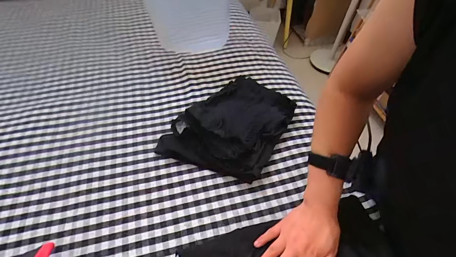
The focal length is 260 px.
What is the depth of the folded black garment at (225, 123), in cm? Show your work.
Endpoints: (250, 77), (204, 169)
Actual size ≈ 24.1 cm
Apparent size = √((250 - 204)² + (169 - 77)²) = 103 px
Depth = focal length × actual size / apparent size = 260 × 24.1 / 103 = 60.8 cm
